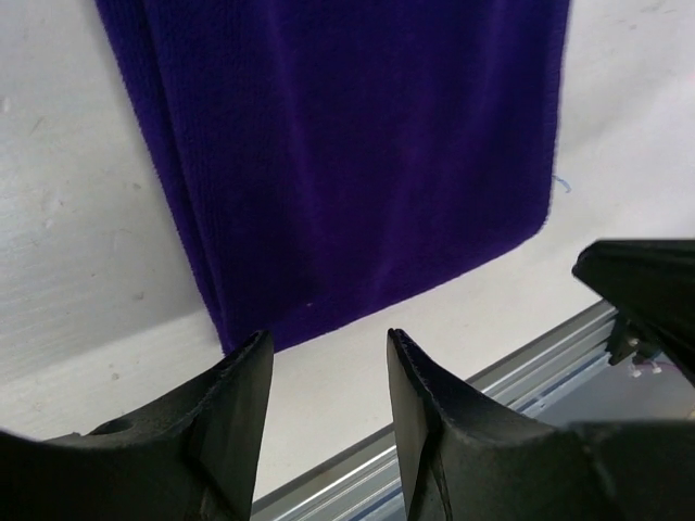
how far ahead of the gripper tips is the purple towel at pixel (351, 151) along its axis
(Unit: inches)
roughly 1.9 inches

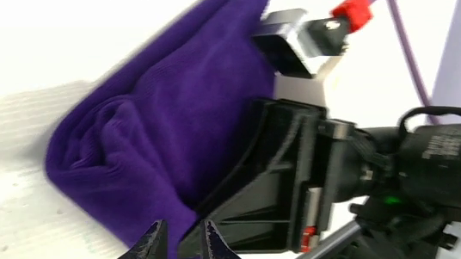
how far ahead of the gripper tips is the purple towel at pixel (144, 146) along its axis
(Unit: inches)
roughly 2.5 inches

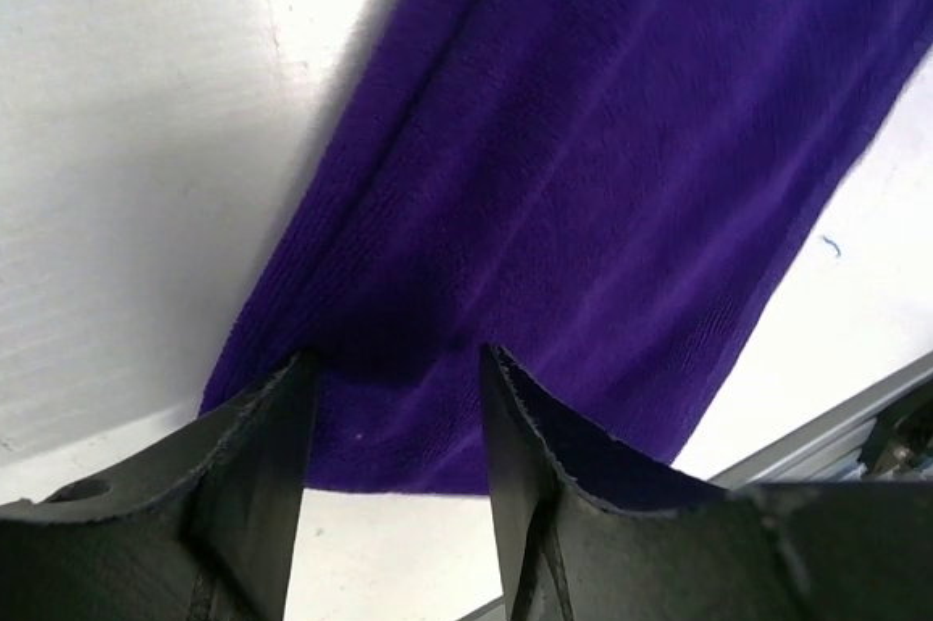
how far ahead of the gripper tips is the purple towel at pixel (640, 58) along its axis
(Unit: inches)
roughly 2.0 inches

